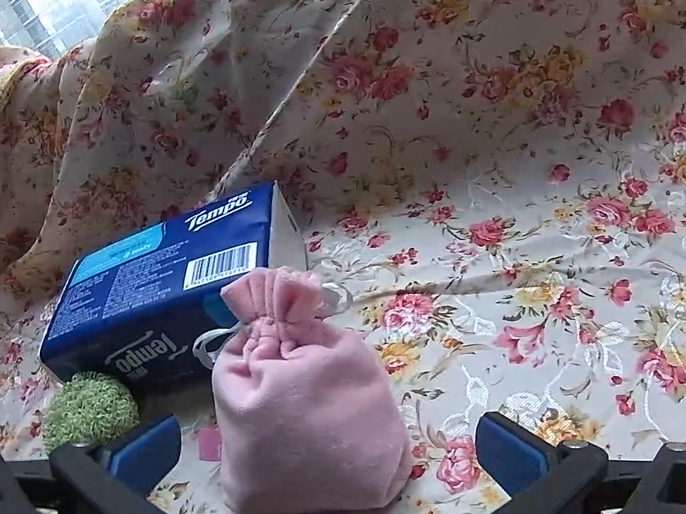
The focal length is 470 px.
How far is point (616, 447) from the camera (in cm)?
17.2
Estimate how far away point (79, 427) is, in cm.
21.8
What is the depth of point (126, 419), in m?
0.232
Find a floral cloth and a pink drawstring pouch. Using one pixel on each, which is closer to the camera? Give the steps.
Floral cloth: at (604, 264), depth ≈ 23.2 cm
Pink drawstring pouch: at (312, 408), depth ≈ 17.6 cm
Comparison: 17.6 < 23.2
Closer to the camera: pink drawstring pouch
